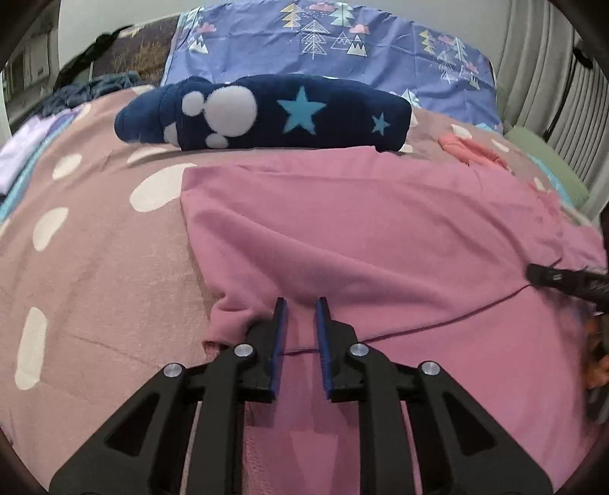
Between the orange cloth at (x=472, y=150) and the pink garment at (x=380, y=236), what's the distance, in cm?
About 48 cm apart.
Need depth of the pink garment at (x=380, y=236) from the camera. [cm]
Looks like 14 cm.
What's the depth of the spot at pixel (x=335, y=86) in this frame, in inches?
The depth is 9 in.
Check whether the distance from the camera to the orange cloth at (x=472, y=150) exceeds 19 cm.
Yes
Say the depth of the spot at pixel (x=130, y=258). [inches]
Around 5 in.
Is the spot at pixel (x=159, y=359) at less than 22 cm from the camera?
Yes
